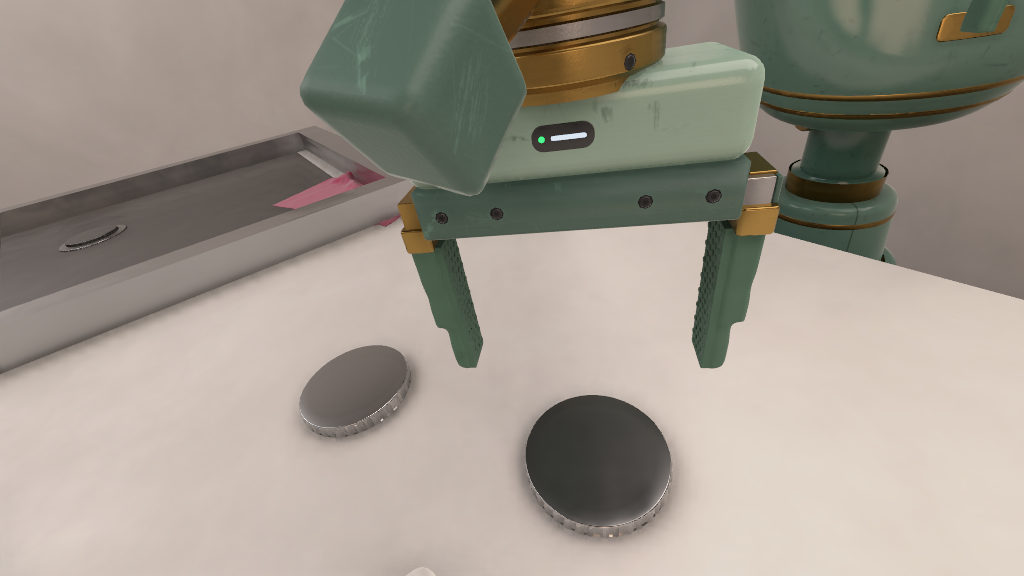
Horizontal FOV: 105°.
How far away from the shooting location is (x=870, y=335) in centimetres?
31.2

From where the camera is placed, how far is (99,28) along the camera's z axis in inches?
52.62

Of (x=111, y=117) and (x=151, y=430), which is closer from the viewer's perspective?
(x=151, y=430)

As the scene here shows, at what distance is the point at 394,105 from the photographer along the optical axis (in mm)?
50

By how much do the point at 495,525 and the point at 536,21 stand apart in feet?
0.83

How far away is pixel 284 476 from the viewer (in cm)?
28.8

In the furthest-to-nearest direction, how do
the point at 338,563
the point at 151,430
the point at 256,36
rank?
the point at 256,36 > the point at 151,430 > the point at 338,563

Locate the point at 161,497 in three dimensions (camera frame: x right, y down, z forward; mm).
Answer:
(-257, 154, 289)

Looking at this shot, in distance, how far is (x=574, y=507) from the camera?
0.749 feet

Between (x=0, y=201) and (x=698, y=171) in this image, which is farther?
(x=0, y=201)

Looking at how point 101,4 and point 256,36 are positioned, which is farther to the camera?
point 256,36

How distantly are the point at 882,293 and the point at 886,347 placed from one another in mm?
75

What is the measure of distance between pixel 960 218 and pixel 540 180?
1.71 m

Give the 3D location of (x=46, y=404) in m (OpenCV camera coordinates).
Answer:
(-0.469, 0.117, 0.397)

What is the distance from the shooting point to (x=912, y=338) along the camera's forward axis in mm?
304

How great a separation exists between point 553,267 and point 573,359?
15.0 centimetres

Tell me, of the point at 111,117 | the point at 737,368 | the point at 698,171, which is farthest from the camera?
the point at 111,117

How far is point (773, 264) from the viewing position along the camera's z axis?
405 mm

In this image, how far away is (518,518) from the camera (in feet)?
0.79

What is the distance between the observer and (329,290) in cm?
49.8

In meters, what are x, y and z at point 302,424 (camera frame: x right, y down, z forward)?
(-0.173, 0.113, 0.326)

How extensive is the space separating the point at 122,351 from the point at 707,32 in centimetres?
190.9

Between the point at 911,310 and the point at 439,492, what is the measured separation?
1.320 ft
